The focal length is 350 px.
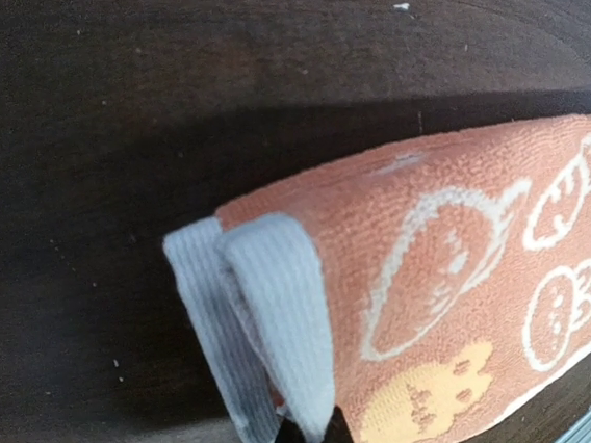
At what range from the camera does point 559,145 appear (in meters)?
0.097

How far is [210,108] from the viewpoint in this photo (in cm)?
8.4

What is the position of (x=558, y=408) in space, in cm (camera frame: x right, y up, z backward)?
(18.7, -13.1, -17.4)

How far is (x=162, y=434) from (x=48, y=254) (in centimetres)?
6.8

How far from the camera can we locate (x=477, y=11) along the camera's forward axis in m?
0.100

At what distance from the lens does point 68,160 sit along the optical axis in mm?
75

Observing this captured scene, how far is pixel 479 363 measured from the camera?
109mm

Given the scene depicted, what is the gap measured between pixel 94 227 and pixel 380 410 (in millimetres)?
101

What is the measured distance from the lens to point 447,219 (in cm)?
8.2

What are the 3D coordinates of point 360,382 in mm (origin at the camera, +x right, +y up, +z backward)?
(18, -45, -90)

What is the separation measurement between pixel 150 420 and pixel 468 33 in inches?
6.63

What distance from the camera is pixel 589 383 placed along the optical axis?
187mm

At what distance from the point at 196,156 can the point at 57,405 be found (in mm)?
90

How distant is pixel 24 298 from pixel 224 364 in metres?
0.061

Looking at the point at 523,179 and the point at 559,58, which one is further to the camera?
the point at 559,58

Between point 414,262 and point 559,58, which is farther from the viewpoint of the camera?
point 559,58

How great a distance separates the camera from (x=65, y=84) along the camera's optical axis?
0.072 m

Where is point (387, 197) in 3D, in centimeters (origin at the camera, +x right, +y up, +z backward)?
(2.0, 0.5, -7.5)

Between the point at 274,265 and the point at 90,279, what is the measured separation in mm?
56

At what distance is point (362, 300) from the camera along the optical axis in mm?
75
